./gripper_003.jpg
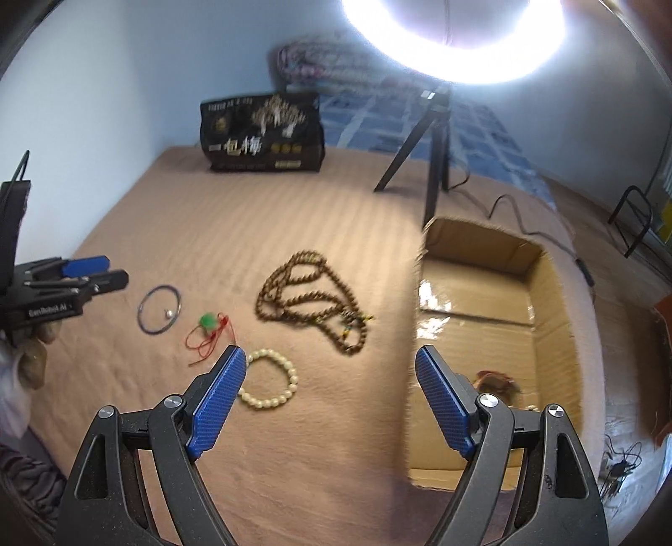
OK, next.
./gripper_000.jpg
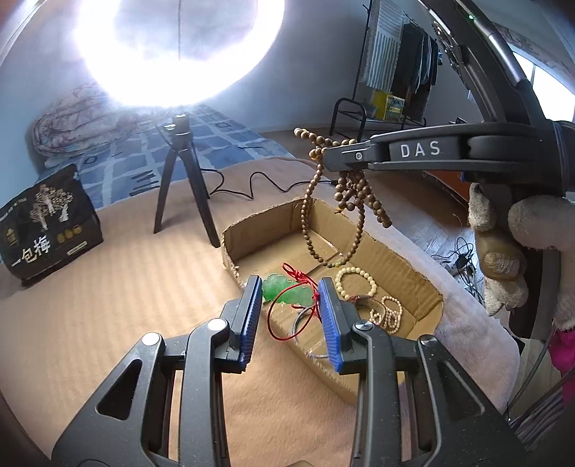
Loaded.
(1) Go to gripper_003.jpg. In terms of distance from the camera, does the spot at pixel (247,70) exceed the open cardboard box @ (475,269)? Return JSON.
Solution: {"estimate": true}
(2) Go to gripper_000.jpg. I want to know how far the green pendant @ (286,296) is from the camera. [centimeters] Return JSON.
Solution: {"estimate_cm": 11.9}
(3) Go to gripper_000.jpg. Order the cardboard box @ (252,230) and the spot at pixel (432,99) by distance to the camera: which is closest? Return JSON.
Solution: {"estimate": "cardboard box @ (252,230)"}
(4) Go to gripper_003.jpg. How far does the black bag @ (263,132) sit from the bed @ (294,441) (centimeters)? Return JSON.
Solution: {"estimate_cm": 45.8}
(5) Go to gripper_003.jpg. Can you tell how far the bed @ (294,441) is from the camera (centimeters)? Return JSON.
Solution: {"estimate_cm": 19.2}
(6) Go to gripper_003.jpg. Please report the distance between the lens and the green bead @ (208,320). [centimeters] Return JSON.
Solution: {"estimate_cm": 26.4}
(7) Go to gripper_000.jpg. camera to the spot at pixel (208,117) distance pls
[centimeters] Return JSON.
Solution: {"estimate_cm": 95.7}
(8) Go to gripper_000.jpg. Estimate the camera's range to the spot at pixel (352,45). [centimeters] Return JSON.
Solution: {"estimate_cm": 155.7}
